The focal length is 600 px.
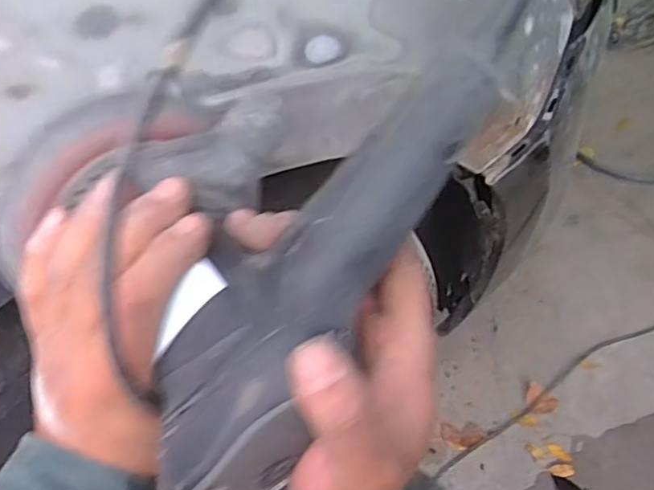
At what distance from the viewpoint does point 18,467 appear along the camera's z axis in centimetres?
28.0

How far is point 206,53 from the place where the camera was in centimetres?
33.5

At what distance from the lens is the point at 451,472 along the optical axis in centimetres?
95.7

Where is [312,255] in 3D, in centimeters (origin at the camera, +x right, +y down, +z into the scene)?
(-0.6, 0.6, 25.2)

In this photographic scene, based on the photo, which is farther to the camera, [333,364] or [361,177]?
[361,177]

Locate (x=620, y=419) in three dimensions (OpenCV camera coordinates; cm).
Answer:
(49.6, 30.2, 101.5)

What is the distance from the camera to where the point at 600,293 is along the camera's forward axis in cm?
117.7

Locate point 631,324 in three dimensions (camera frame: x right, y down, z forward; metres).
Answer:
(0.572, 0.159, 1.156)

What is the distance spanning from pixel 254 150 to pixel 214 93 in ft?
0.168

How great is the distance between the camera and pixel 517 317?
44.27 inches

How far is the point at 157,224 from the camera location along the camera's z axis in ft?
0.883

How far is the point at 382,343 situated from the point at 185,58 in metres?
0.139

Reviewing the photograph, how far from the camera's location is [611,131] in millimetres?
1548

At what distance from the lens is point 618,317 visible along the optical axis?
112.4cm

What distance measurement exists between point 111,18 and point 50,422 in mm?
200

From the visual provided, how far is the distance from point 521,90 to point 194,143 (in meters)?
0.325

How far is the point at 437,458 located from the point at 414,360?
77.8 centimetres

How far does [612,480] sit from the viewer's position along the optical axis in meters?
0.960

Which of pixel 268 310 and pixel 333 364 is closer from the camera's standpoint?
pixel 333 364

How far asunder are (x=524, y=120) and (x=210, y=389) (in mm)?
417
